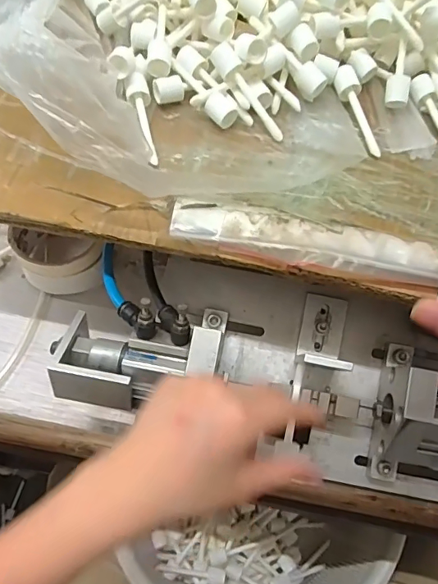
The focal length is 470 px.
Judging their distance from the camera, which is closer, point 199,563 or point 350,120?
point 350,120

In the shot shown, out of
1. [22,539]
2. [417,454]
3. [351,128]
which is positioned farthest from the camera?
[351,128]

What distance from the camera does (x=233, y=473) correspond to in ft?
0.802

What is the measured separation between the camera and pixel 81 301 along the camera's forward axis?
1.577 feet

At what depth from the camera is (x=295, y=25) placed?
14.61 inches

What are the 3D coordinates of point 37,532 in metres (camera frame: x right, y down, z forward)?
(-0.098, 0.130, 0.248)

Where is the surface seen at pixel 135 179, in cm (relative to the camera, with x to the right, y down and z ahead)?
(-5.5, -7.4, 31.3)

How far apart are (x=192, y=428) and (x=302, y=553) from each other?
1.535 feet

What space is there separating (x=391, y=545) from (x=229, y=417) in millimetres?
408

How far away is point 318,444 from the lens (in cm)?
38.1

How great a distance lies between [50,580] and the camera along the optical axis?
0.239m

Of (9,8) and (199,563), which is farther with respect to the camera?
(199,563)

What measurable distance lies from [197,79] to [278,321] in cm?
20.7

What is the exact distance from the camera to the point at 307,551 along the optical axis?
605mm

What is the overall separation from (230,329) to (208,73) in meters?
0.209

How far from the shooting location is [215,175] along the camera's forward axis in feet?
1.154

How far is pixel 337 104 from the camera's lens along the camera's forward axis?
383 mm

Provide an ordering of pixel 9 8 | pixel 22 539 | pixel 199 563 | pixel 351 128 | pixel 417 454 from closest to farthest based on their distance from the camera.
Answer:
pixel 22 539 < pixel 9 8 < pixel 417 454 < pixel 351 128 < pixel 199 563

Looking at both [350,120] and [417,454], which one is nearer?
[417,454]

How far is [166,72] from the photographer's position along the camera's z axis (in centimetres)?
37.5

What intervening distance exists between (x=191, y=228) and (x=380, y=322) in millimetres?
187

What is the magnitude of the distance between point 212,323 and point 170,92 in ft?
0.610

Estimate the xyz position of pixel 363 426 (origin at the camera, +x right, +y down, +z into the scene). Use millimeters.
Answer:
(121, 112, 380)
